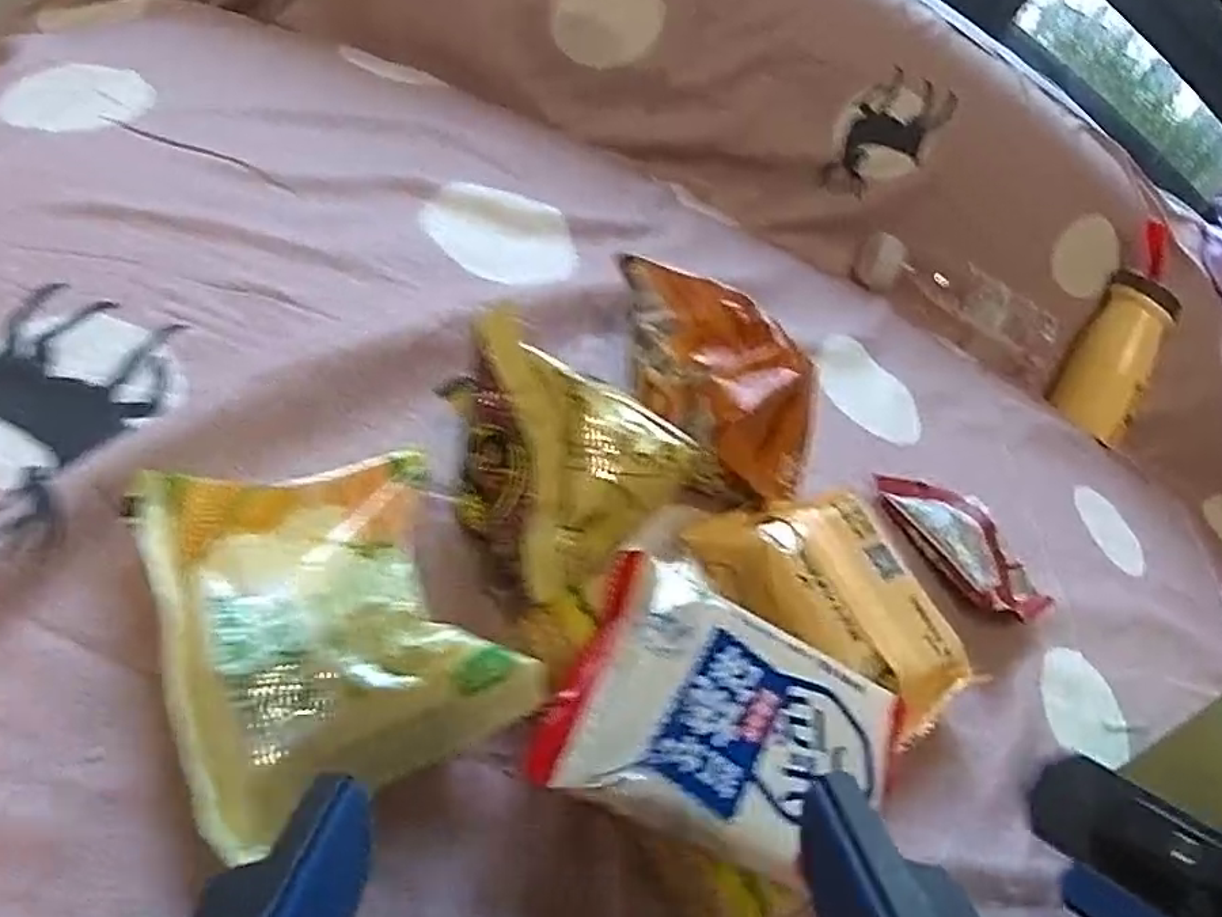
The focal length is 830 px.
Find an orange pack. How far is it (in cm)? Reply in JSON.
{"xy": [720, 368], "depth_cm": 25.9}
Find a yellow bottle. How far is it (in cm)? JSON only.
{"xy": [1120, 341], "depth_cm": 54.6}
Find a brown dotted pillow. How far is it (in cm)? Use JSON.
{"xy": [665, 42], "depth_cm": 45.5}
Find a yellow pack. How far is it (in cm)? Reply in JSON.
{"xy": [842, 586], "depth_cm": 24.9}
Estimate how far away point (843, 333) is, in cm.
42.3
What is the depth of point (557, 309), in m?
0.309
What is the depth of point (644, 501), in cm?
21.7
